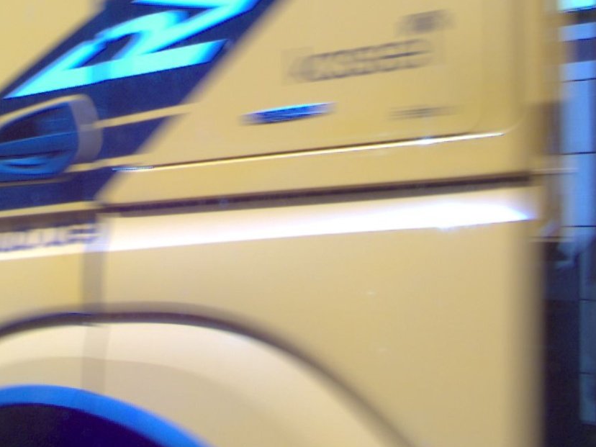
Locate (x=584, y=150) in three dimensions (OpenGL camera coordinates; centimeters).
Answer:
(52, 13, -146)

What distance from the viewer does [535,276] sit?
149cm

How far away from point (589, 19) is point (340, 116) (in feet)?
1.60

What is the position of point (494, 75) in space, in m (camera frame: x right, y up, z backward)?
(0.38, 0.28, -1.51)

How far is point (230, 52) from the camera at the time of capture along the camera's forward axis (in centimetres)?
132

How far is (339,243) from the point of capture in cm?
157

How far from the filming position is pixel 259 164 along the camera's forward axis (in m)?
1.64

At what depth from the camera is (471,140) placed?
48.5 inches

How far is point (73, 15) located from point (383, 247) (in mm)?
781

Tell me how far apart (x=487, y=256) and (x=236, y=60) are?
62cm

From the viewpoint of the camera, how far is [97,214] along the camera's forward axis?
4.25 ft

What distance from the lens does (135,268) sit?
1.61m

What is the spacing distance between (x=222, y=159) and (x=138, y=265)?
11.9 inches

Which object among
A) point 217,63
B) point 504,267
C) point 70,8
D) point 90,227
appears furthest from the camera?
point 504,267

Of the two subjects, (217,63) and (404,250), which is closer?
(217,63)

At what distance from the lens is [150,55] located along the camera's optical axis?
62.8 inches

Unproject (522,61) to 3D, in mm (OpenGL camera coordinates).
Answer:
(427, 304, -1493)

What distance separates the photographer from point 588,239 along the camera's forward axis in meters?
1.44

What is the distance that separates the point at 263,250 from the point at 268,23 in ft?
1.66

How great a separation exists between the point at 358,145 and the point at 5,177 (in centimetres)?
76

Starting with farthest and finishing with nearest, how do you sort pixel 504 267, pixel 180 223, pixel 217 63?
pixel 180 223 > pixel 504 267 > pixel 217 63

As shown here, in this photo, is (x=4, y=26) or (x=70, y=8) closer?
(x=70, y=8)
